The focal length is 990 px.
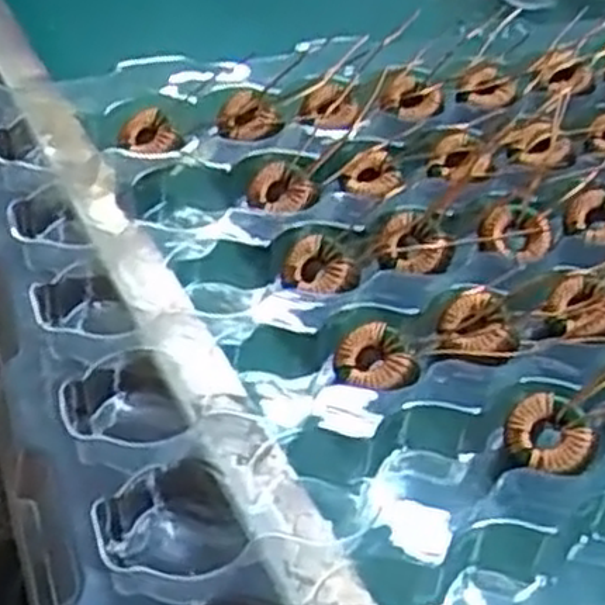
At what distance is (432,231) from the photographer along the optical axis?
304 millimetres

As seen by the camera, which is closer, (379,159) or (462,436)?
(462,436)

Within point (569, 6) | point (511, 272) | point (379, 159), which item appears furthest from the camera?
point (569, 6)

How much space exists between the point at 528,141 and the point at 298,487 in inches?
6.39

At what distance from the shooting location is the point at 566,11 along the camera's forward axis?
41.7 cm

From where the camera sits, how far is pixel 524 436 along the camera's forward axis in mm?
259

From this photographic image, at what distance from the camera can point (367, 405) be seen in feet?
0.856

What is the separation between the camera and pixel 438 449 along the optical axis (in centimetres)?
26.4

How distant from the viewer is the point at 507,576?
0.786 feet

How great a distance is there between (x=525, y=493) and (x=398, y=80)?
0.171 m

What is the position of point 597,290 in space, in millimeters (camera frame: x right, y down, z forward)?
(86, -4, 297)

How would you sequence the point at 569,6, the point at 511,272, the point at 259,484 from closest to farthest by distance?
the point at 259,484 < the point at 511,272 < the point at 569,6

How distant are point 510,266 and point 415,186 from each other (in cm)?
4.3

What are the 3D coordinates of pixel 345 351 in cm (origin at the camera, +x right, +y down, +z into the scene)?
(1.2, 1.3, 27.3)

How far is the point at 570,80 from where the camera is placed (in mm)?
376

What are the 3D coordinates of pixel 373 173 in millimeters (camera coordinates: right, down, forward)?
(23, -43, 331)

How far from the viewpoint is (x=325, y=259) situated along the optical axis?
291 mm

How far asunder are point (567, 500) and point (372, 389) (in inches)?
2.18

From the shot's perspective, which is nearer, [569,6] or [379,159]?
[379,159]

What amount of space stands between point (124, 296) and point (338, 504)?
9.2 centimetres

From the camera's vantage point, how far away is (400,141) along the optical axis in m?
0.341

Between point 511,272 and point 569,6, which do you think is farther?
point 569,6
